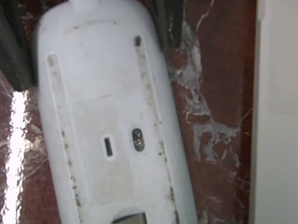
The z-distance from the camera to the upturned white plastic mouse at (112,120) is 9.7 cm.
In camera coordinates, the surface at (286,34) has a depth of 13.3 cm.
The surface at (7,101) is farther from the camera than the surface at (48,109) by 2.1 cm.
Measured point to point, the upturned white plastic mouse at (112,120) and the surface at (56,30) are 3.8 cm apart.
The estimated depth of the surface at (166,78) from the camera is 10.5 cm.
distance from the surface at (7,101) to the surface at (286,34) is roughly 13.6 cm
In camera coordinates, the surface at (56,30) has a depth of 9.9 cm.
